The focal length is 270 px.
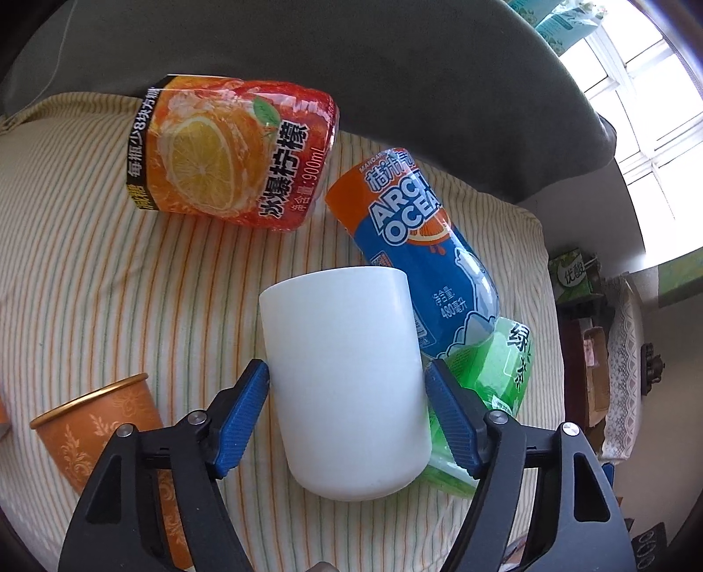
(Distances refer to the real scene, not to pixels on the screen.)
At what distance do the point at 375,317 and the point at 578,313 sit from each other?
0.735 meters

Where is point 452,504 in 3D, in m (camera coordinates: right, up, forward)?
(0.086, -0.172, 0.157)

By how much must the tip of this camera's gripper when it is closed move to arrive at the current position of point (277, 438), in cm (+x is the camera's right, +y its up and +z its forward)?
(-3.8, -4.6, 0.1)

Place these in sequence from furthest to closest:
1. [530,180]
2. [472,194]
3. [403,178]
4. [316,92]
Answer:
[530,180], [472,194], [403,178], [316,92]

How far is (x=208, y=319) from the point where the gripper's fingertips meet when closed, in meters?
0.078

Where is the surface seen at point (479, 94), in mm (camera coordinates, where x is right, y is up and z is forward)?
(130, 193, 188)

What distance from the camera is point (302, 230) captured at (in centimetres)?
17.2

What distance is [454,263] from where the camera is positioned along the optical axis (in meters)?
0.134

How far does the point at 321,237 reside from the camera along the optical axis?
17.6 cm

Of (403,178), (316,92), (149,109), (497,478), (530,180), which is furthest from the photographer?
(530,180)

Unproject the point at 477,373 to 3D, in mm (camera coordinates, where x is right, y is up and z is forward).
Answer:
(79, -49, 145)

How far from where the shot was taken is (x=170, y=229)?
135 millimetres

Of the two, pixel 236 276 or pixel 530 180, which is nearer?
pixel 236 276

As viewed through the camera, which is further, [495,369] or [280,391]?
[495,369]

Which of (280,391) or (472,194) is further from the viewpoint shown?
(472,194)

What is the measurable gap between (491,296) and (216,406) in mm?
143

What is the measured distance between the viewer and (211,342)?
0.434ft

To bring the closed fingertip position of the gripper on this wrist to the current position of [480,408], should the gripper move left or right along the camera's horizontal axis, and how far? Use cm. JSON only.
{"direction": "right", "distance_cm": 4.5}

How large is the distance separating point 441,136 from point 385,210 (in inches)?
7.42

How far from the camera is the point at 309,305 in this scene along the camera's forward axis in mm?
97

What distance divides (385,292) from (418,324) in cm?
5.2

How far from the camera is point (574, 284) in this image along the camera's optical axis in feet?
1.526

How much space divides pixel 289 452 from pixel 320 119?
14.4 cm

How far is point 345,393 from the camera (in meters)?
0.089

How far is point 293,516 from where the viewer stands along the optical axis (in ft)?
0.385

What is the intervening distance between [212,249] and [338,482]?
137 mm

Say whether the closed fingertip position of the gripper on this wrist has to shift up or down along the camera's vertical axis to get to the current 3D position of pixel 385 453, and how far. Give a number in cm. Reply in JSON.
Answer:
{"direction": "down", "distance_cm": 2.4}
